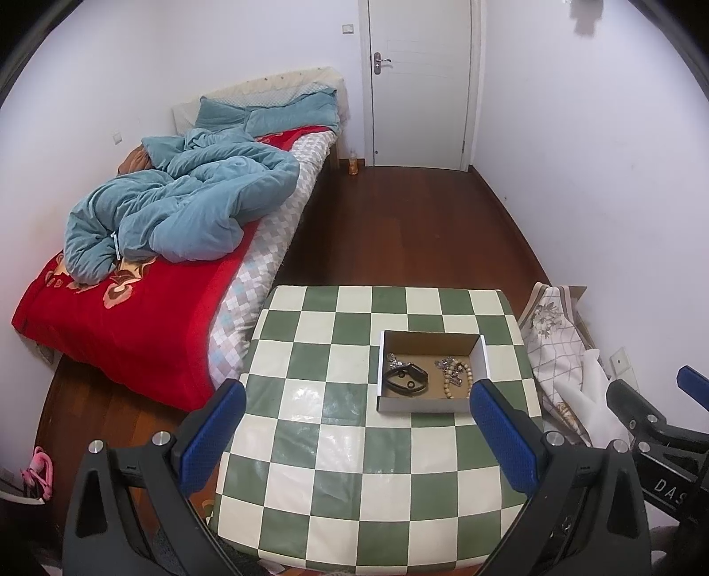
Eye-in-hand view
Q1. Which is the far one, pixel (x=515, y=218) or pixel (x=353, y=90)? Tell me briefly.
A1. Given pixel (x=515, y=218) and pixel (x=353, y=90), the farther one from the lens is pixel (x=353, y=90).

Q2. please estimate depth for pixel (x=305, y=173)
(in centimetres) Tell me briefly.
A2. Pixel (x=305, y=173) has a depth from the camera of 111 cm.

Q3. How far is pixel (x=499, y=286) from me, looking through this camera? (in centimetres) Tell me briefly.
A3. Looking through the camera, pixel (x=499, y=286) is about 123 cm away.

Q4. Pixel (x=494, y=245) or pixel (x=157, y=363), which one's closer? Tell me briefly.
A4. In the comparison between pixel (x=157, y=363) and pixel (x=494, y=245), the closer to the camera is pixel (x=157, y=363).

